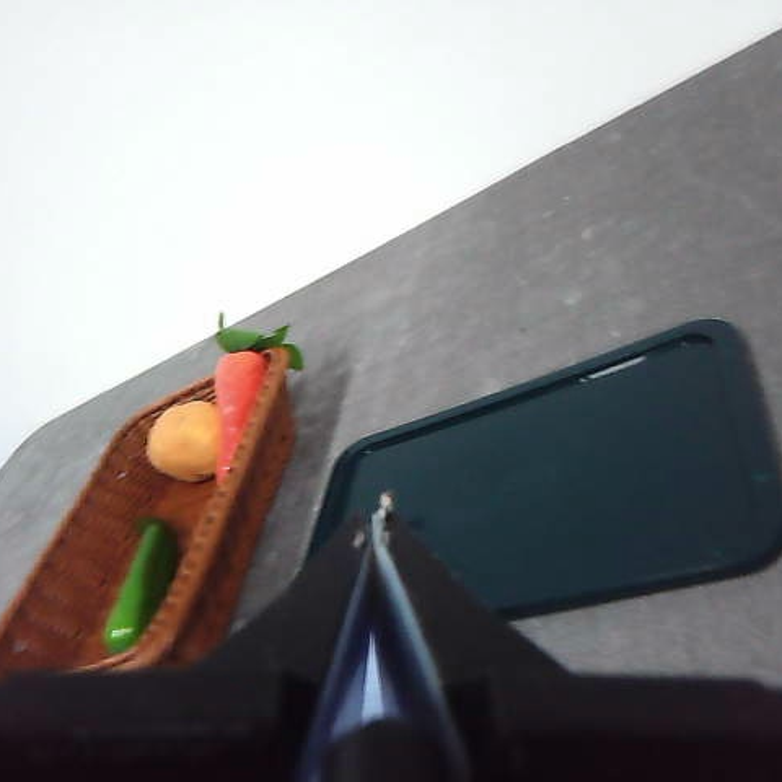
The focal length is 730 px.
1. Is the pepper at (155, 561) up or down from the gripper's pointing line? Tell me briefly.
Go down.
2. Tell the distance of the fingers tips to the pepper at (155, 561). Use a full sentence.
The gap between the jaw tips and the pepper at (155, 561) is about 41.7 cm.
